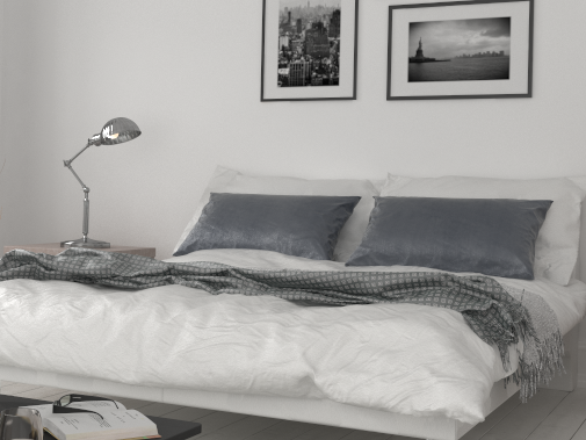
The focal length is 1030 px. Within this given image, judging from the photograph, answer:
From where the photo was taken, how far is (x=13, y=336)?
11.1 feet

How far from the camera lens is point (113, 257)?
13.1 feet

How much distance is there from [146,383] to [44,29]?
3.58 m

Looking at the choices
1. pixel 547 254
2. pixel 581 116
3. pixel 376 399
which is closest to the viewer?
pixel 376 399

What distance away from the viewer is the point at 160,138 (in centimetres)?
585

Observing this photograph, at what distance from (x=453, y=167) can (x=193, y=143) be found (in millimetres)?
1479

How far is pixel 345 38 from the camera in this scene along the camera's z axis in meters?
5.40

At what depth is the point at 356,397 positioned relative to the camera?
2.87m

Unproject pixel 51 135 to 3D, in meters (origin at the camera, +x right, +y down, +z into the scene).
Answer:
(-1.47, -0.51, 6.15)

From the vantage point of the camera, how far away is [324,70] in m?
5.45

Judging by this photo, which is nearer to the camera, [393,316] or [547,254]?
[393,316]

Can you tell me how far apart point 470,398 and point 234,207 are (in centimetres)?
252

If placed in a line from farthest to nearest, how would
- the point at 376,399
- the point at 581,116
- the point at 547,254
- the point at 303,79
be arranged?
the point at 303,79, the point at 581,116, the point at 547,254, the point at 376,399

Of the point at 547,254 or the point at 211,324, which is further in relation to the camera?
the point at 547,254

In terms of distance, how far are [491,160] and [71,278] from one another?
2256 millimetres

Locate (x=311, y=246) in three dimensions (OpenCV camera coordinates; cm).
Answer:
(8, 12, 476)

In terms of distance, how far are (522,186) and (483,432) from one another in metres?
1.34

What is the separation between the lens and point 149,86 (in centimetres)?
588

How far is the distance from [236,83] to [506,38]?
1473 mm

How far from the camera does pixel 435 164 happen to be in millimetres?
5233

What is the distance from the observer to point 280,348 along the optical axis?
300cm

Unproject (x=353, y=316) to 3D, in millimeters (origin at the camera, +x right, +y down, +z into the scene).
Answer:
(177, 285, 3091)

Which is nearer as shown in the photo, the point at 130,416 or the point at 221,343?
the point at 130,416
